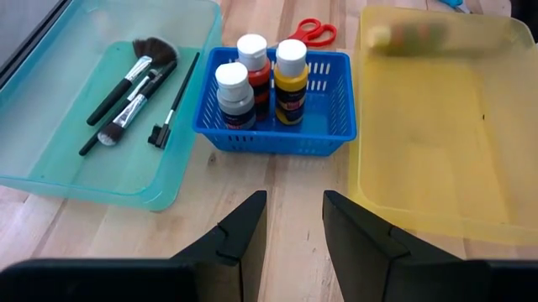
How far left or right of the fingertips is the teal tray at (50,169)?
A: left: 25.3 centimetres
B: right: 25.3 centimetres
-> A
How far must I translate sideways so my jaws align with the blue basket at (332,126)?
A: right: 5.8 centimetres
B: left: 5.8 centimetres
-> A
How far must the jaws travel forward to reach the level of the teal tray at (50,169)?
A: 1.7 centimetres
B: 8.0 centimetres
C: 3.7 centimetres
D: 17.5 centimetres
-> D
What's the forward offset of the blue basket at (332,126) from the fingertips along the tool axis?
A: 9.4 centimetres
B: 20.5 centimetres
-> B
